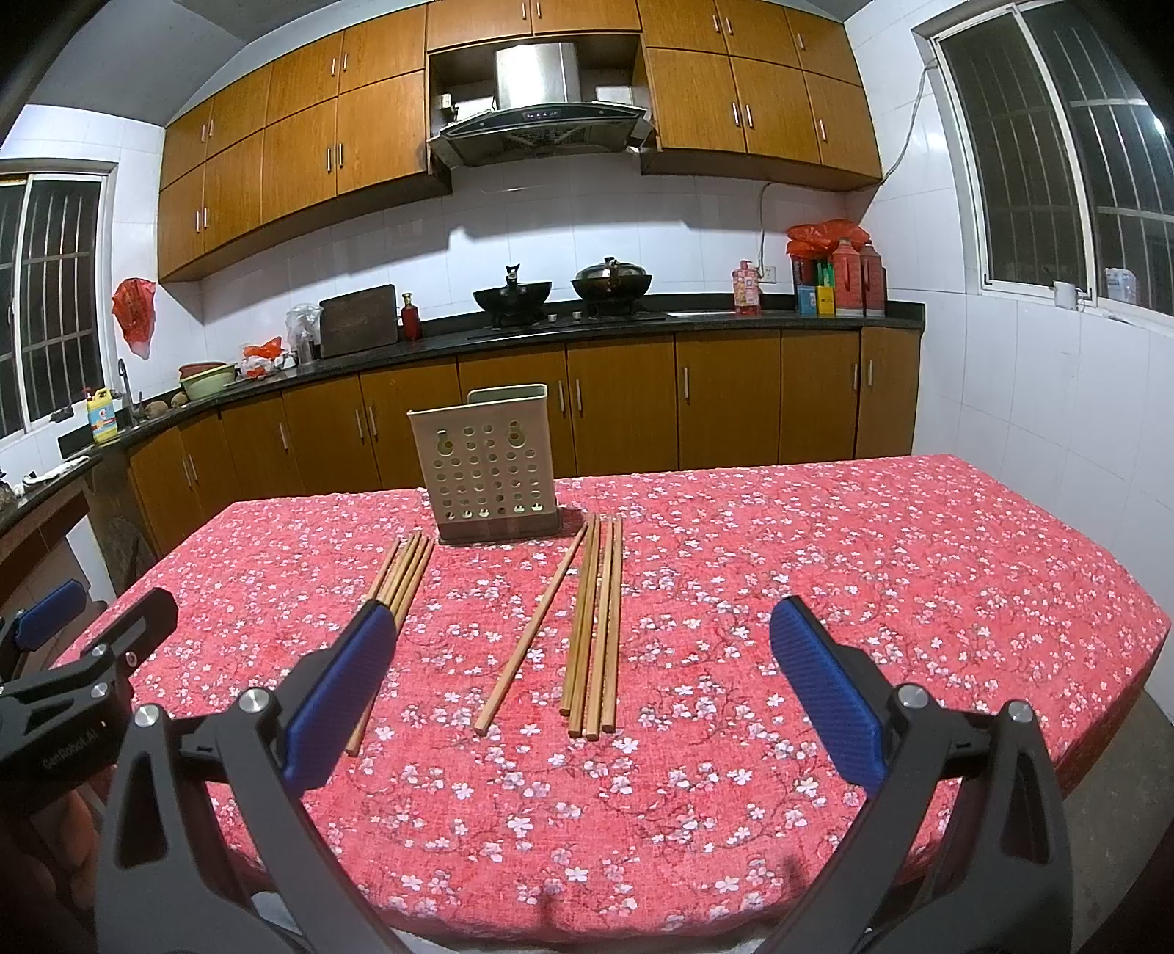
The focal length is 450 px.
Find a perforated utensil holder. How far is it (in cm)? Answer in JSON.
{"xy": [483, 452], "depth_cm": 42.4}
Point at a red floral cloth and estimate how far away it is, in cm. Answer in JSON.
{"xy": [703, 816], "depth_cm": 17.3}
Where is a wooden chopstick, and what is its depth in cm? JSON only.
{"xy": [495, 700], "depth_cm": 25.6}
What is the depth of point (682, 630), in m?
0.311
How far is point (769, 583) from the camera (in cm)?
35.0
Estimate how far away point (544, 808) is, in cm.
18.6
